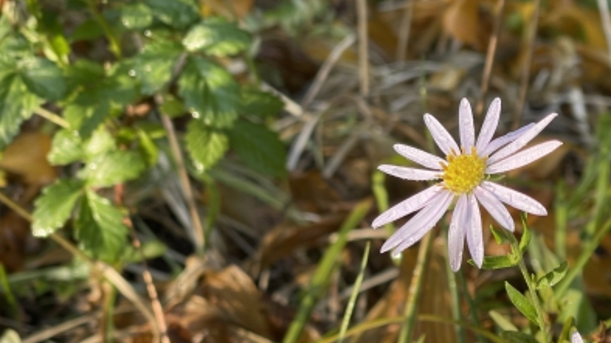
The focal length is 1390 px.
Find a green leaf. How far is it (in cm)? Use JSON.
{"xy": [3, 112], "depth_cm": 31.9}
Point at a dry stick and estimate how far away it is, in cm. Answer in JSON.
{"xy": [98, 270], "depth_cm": 38.8}
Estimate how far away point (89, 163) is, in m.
0.34
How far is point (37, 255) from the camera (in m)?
0.44
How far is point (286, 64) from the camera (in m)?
0.53
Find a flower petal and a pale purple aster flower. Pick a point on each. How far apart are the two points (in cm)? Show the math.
Flower petal: pixel (458, 232), depth: about 23.9 cm
Pale purple aster flower: pixel (464, 182), depth: about 24.3 cm
Offset in the image plane: about 0.9 cm
Depth offset = 24.3 - 23.9 = 0.4 cm
Distance = sqrt(offset in the image plane^2 + depth offset^2) = sqrt(0.9^2 + 0.4^2) = 1.0 cm
